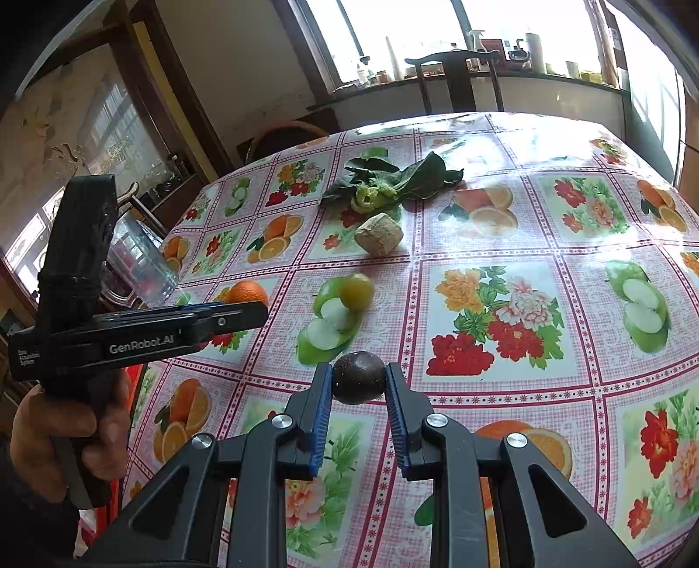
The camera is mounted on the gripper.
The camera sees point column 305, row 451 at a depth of 2.7in.
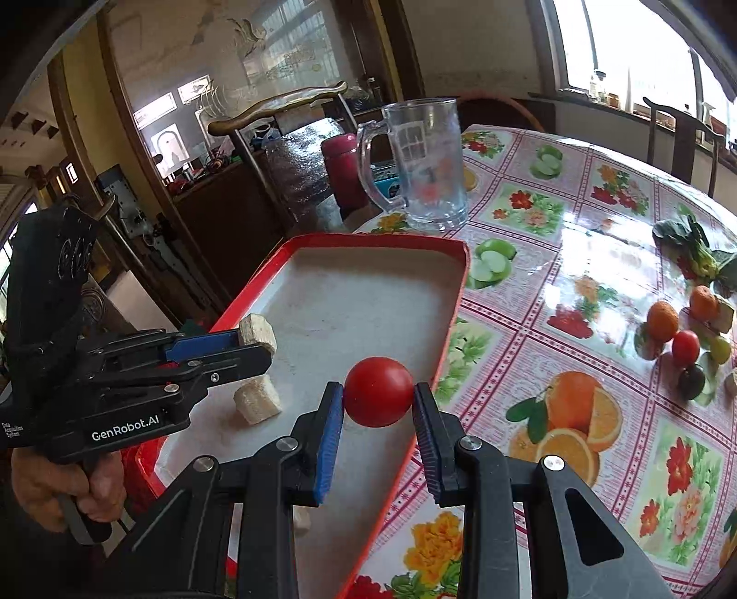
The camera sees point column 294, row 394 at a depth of 8.1in.
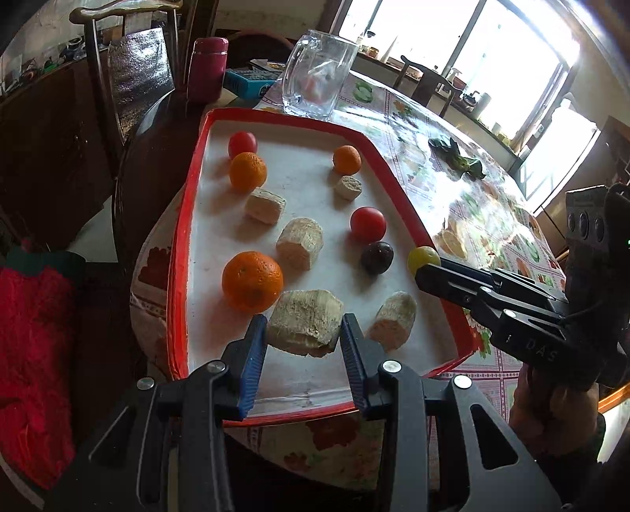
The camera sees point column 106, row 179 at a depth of 32.8in.
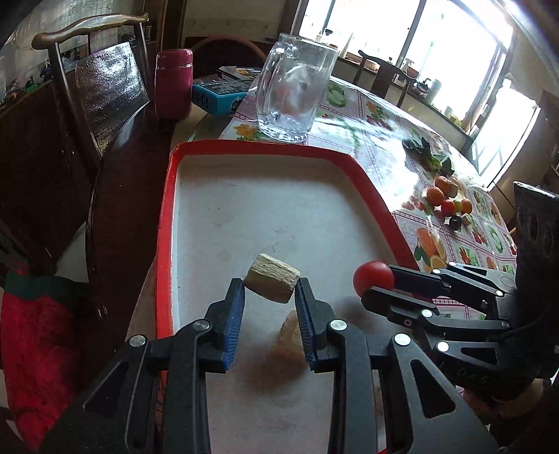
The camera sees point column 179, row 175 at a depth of 7.4in.
